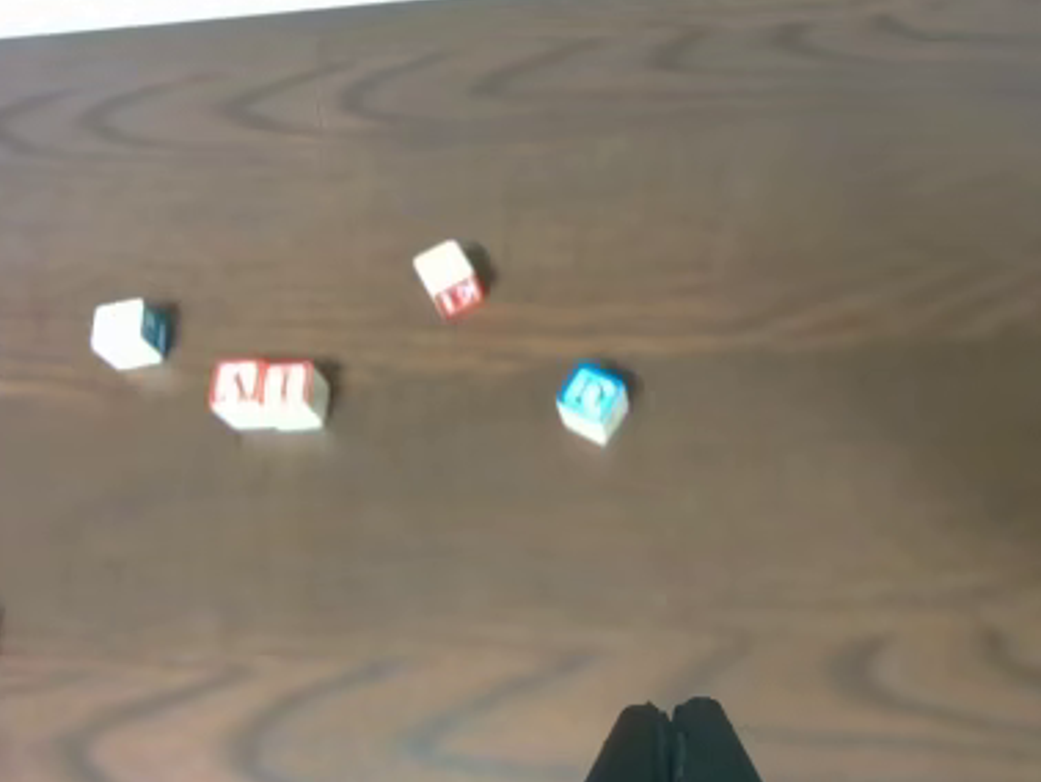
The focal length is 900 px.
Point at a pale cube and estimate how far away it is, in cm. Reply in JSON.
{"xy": [130, 326], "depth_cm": 55.9}
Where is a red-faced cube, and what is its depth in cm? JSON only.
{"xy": [442, 265], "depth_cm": 56.2}
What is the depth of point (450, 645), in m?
0.492
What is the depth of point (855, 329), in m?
0.556
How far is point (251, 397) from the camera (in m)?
0.531
